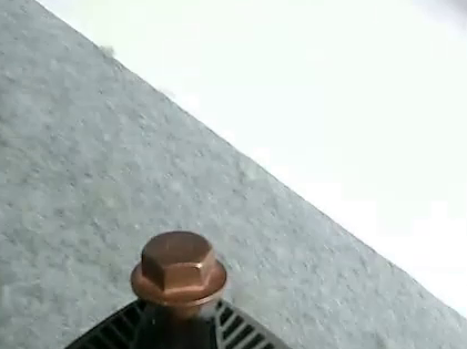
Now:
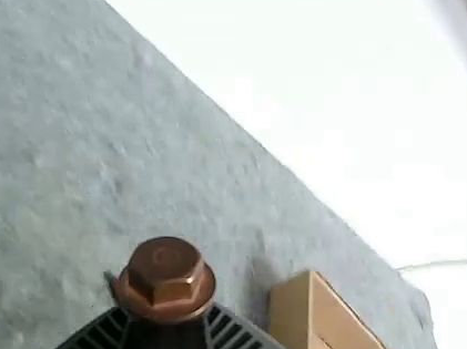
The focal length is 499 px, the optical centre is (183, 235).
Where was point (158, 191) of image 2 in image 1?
[270, 300]
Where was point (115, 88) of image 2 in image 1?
[223, 204]
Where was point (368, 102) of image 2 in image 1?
out of view
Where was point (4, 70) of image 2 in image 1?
[127, 198]
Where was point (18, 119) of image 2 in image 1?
[140, 240]
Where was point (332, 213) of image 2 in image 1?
[457, 315]
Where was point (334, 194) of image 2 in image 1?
[457, 294]
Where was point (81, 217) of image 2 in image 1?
hidden
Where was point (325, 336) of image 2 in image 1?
out of view
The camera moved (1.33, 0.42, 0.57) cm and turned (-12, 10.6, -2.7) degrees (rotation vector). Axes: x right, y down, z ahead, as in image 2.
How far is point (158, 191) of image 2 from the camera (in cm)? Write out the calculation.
Match in image 1: (270, 300)
Lens distortion: small
With the camera's turn undone = (270, 300) rotated by (12, -10.6, 2.7) degrees = (176, 196)
Shift in x = 176 - 158 = 18 px
Pixels from centre = 176 - 183 = -7 px
Depth = (focal length · move right - pixels from centre · move ahead) / shift = (499 · 1.33 - (-7) · 0.57) / 18 = (663.67 - (-3.99)) / 18 = 667.66 / 18 = 37.1 cm
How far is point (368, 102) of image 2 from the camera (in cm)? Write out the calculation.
Match in image 1: out of view, so can't triangulate
Estimated depth ≈ 50.1 cm
